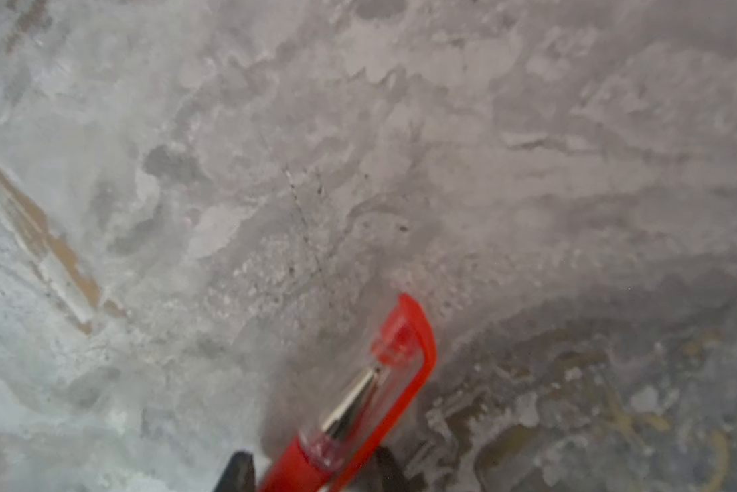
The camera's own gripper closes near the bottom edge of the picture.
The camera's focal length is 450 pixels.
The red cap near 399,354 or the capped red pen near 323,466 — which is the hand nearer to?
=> the capped red pen
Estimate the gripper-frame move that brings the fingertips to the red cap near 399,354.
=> right by 1.7 cm / up by 2.4 cm / forward by 0.8 cm
